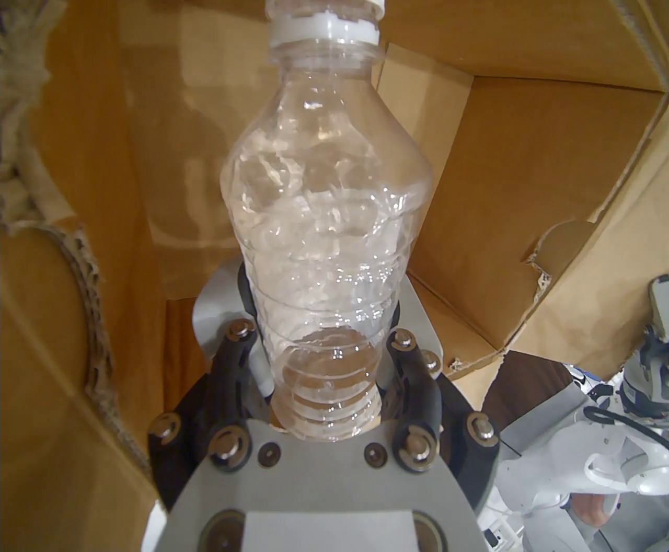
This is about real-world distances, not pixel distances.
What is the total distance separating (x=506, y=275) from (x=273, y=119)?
0.245 metres

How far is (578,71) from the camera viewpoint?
0.476ft

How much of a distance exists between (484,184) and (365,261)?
23.3cm

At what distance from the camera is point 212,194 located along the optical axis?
7.79 inches

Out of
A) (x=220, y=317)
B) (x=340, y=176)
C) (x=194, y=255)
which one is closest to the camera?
(x=340, y=176)

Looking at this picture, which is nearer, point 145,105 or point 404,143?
point 404,143

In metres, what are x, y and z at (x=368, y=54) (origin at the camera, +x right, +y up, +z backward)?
(0.011, 0.059, -0.062)

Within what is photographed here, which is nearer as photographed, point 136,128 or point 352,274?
point 352,274

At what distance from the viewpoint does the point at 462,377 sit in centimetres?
21.4

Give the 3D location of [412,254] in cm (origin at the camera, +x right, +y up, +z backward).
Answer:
(11.5, 3.2, -32.9)

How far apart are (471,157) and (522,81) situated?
7.0cm

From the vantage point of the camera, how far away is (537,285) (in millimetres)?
205

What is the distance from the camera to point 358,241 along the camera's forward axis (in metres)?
0.069

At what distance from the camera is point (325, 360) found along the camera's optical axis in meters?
0.091

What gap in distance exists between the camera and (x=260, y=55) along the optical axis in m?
0.159

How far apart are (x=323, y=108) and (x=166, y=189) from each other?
0.170 meters

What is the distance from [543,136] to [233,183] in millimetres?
249

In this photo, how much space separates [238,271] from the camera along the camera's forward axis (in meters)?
0.105

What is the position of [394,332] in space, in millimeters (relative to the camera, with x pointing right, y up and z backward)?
(24, -19, -88)

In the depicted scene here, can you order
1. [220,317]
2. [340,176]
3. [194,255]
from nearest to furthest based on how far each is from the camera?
[340,176]
[220,317]
[194,255]

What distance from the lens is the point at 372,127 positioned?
2.56 inches

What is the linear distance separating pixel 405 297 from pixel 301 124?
7.4cm

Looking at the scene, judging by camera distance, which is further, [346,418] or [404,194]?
[346,418]
